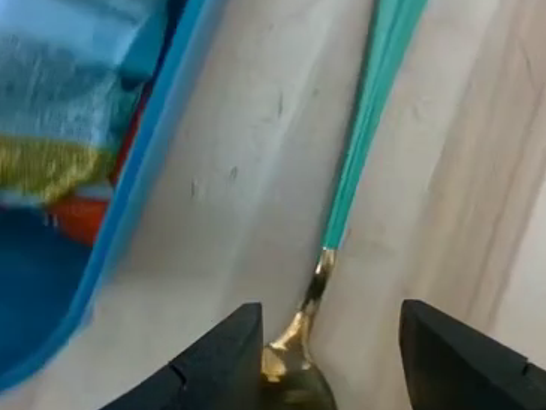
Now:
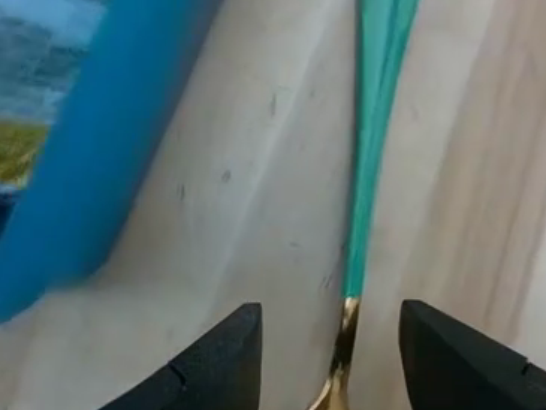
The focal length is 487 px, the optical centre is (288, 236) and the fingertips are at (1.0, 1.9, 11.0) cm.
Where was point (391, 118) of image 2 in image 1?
[385, 111]
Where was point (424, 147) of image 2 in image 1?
[423, 143]
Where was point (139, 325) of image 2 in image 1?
[155, 314]
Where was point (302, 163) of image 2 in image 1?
[307, 160]
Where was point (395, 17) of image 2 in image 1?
[401, 14]
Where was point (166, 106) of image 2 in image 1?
[178, 110]
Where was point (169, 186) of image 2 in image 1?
[180, 183]
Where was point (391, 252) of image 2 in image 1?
[388, 246]
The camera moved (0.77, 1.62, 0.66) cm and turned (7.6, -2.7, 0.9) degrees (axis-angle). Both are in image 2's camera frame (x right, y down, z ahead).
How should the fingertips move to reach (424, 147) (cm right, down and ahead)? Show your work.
Same point in image 1: (423, 143)
Lens distortion: small
Without the rotation = (423, 143) rotated by (-7.6, 2.7, -0.9) degrees = (445, 206)
Disparity in y = 206 − 147 = 59 px
Pixels from centre = 206 − 236 = -30 px
Depth = (focal length × move down − pixels from centre × move ahead) / disparity = (487 × 1.62 − (-30) × 0.66) / 59 = (788.94 − (-19.8)) / 59 = 808.74 / 59 = 13.7 cm
Right of the camera = (x − centre x) × depth / focal length = (424 − 288) × 13.7 / 487 = 3.8 cm
Down from the camera = (y − centre y) × depth / focal length = (147 − 236) × 13.7 / 487 = -2.5 cm
From the fingertips = (right, down, depth) − fingertips = (3.8, -2.5, 13.7) − (1.0, 1.9, 11.0) = (2.8, -4.4, 2.7) cm
Would the fingertips close on that exact spot? no
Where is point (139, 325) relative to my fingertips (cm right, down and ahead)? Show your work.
Same point in image 1: (155, 314)
Lens distortion: small
Without the rotation = (155, 314) rotated by (-7.6, 2.7, -0.9) degrees = (177, 383)
Disparity in y = 383 − 325 = 58 px
Pixels from centre = 383 − 236 = 147 px
Depth = (focal length × move down − pixels from centre × move ahead) / disparity = (487 × 1.62 − 147 × 0.66) / 58 = (788.94 − 97.02) / 58 = 691.92 / 58 = 11.9 cm
Right of the camera = (x − centre x) × depth / focal length = (139 − 288) × 11.9 / 487 = -3.6 cm
Down from the camera = (y − centre y) × depth / focal length = (325 − 236) × 11.9 / 487 = 2.2 cm
From the fingertips = (right, down, depth) − fingertips = (-3.6, 2.2, 11.9) − (1.0, 1.9, 11.0) = (-4.6, 0.3, 0.9) cm
Would the fingertips close on that exact spot? maybe
